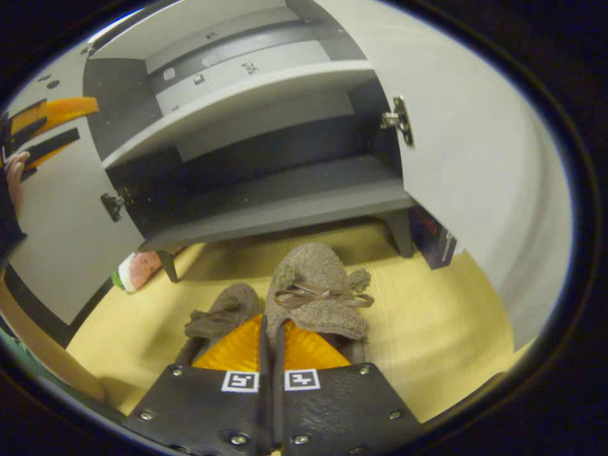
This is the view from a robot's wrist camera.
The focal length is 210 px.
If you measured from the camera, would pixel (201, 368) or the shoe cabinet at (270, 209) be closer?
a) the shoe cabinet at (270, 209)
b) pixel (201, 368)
b)
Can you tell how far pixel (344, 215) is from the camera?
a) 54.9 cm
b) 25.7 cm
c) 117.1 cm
b)
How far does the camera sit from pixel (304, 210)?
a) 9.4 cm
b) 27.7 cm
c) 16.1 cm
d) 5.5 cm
b)
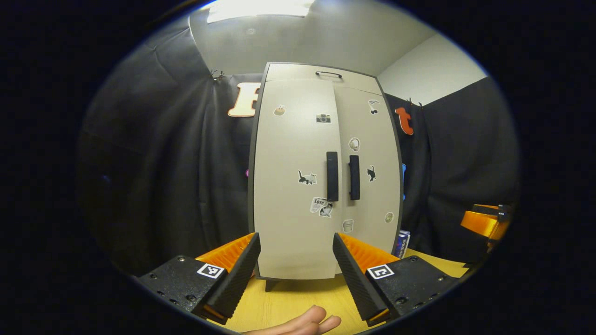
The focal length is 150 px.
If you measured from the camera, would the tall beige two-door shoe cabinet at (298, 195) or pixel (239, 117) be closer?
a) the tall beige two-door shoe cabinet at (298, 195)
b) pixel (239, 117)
a)
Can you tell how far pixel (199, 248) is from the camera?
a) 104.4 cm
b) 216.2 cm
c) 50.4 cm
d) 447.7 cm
c)
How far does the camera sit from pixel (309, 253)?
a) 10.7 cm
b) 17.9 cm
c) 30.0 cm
c)
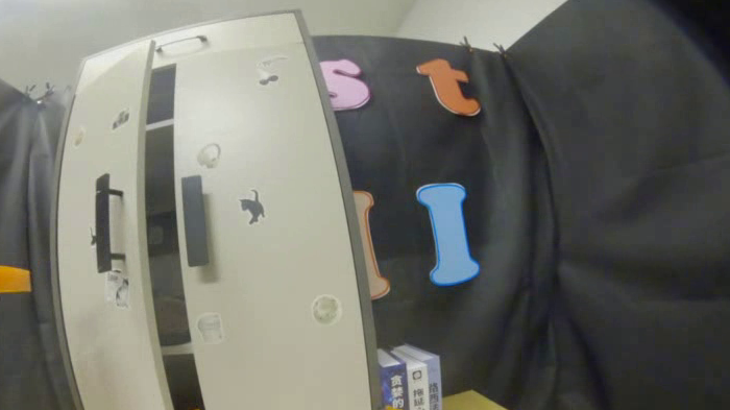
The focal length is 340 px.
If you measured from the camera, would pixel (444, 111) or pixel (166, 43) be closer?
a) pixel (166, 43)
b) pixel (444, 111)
a)
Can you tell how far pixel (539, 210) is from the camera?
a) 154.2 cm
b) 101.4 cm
b)
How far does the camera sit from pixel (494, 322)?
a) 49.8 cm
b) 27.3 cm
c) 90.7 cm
c)
